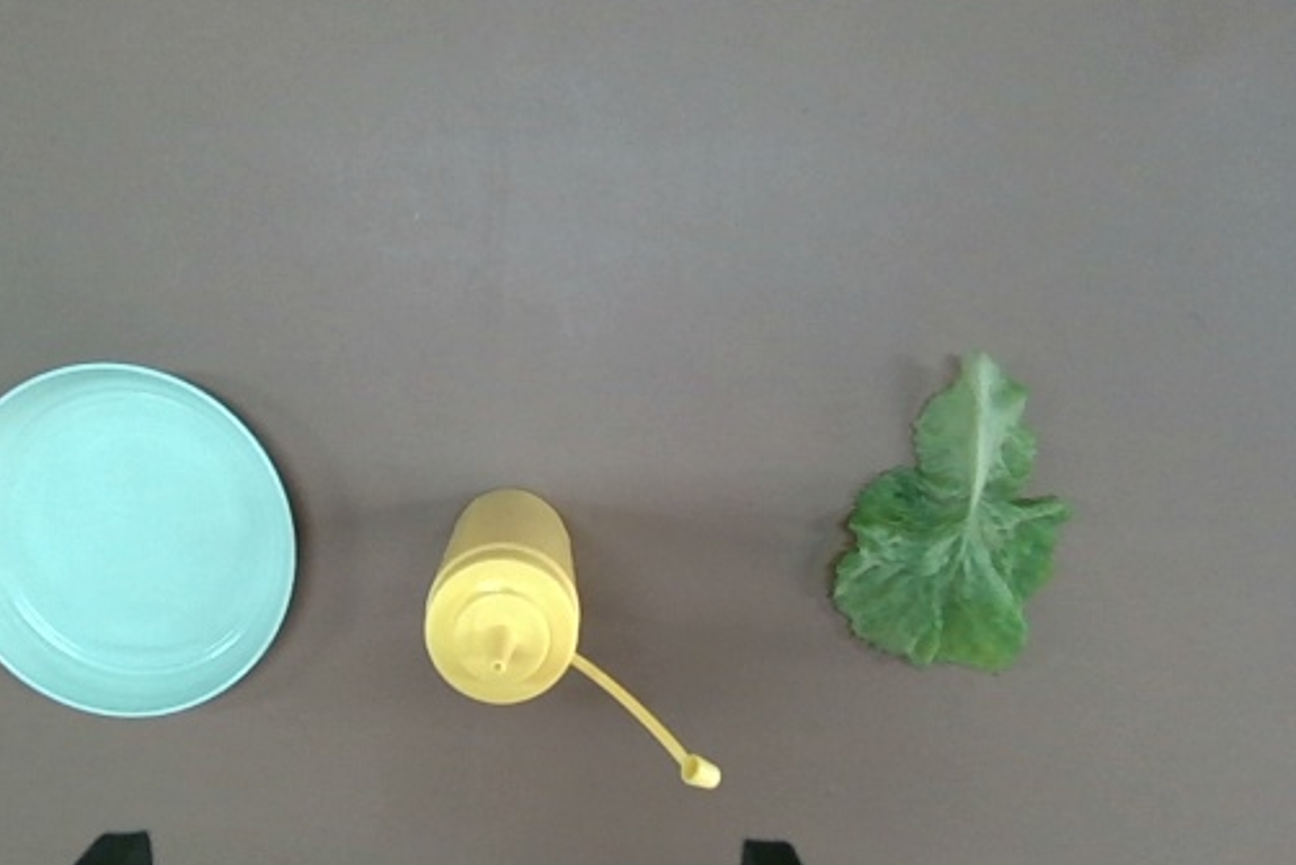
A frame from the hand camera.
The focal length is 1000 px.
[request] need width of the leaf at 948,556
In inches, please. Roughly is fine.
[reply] 4
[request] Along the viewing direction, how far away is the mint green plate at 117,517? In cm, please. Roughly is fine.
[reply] 56
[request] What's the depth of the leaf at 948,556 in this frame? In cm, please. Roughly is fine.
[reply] 53
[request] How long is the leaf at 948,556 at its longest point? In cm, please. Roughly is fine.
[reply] 16
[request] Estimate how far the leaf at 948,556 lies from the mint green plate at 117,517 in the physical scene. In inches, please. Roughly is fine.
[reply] 18
